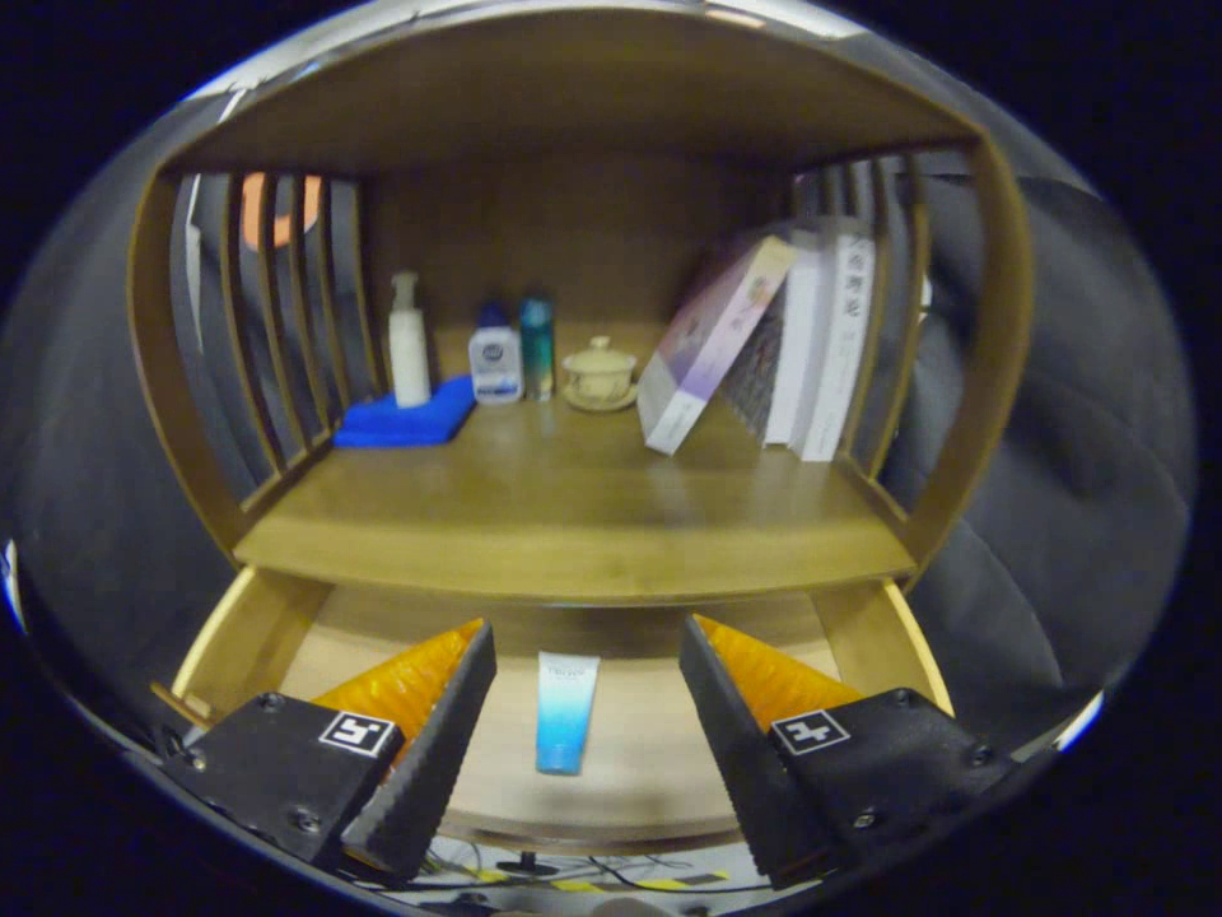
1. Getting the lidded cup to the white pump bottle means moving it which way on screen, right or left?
Left
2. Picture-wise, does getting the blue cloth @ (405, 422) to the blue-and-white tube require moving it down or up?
Down
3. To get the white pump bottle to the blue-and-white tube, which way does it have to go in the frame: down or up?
Down
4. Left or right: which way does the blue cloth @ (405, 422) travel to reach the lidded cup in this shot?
Right
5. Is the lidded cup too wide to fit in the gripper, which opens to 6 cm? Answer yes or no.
Yes
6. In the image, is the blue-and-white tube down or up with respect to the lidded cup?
Down
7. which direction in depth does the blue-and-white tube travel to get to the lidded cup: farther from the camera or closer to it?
Farther
